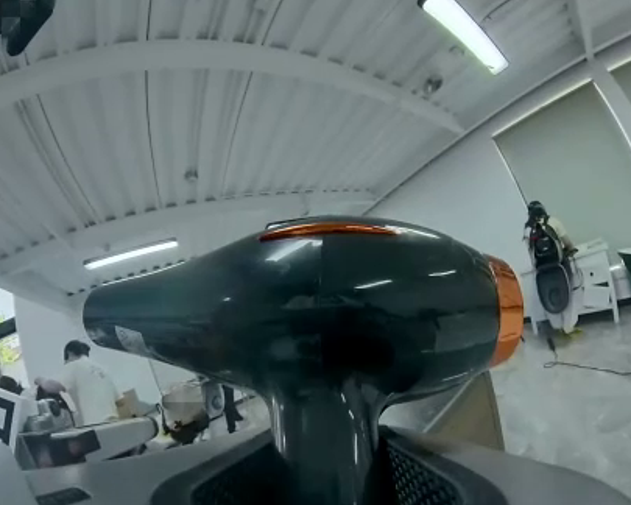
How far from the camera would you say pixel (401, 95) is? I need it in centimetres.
211.3 centimetres
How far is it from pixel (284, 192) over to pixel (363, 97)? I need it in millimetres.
1662 millimetres
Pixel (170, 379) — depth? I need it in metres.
3.589 metres
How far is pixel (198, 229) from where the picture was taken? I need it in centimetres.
337.8 centimetres
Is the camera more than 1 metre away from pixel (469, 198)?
yes
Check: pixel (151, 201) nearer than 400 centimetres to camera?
yes
